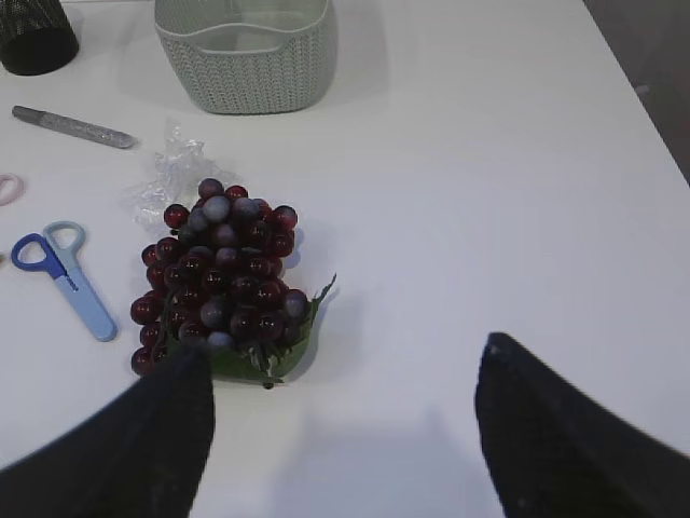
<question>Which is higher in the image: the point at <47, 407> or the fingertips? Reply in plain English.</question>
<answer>The fingertips are higher in the image.</answer>
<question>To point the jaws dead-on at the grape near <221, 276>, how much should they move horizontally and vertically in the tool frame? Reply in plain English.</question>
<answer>To line the gripper up with the grape near <221, 276> in its own frame, it should move 7.3 centimeters left and 8.8 centimeters down.</answer>
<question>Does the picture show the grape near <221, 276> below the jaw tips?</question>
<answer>No.</answer>
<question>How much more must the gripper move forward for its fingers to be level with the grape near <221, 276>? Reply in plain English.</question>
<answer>Projected onto the approach axis, the distance from the fingertips to the grape near <221, 276> comes to 19.9 centimeters.</answer>
